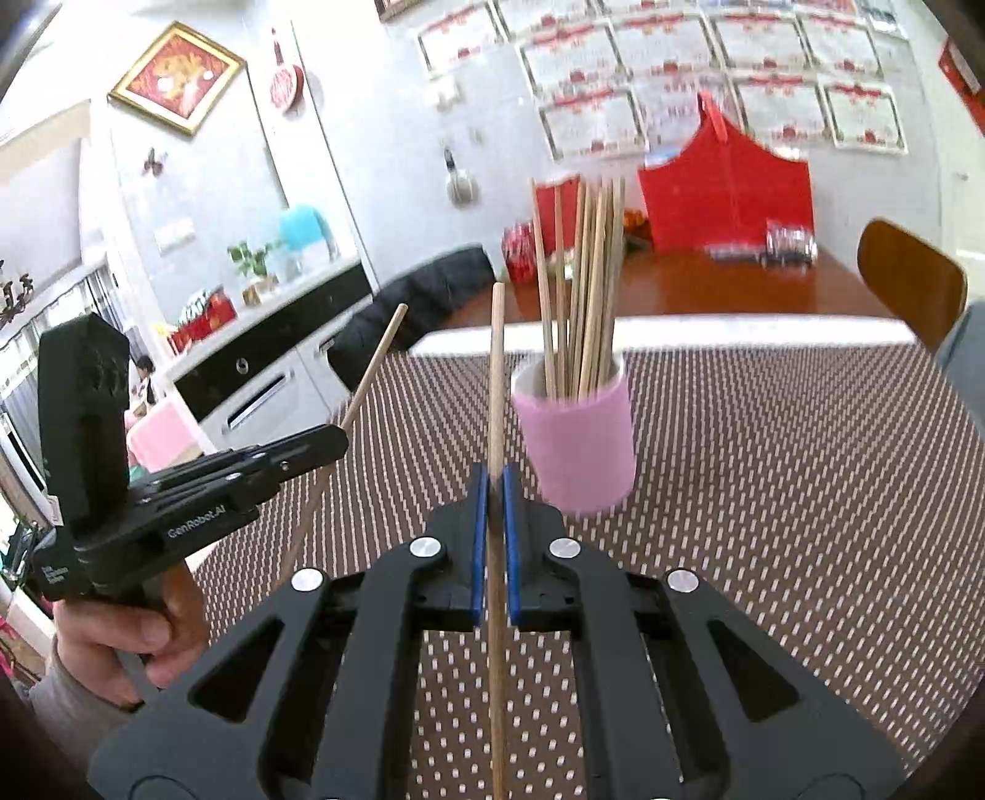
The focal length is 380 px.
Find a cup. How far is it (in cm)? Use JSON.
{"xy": [579, 442], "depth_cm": 23.9}
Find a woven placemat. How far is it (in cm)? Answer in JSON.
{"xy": [781, 526], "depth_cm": 19.6}
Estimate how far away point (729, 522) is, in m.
0.22
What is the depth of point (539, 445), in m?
0.26
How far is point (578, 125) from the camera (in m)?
0.84
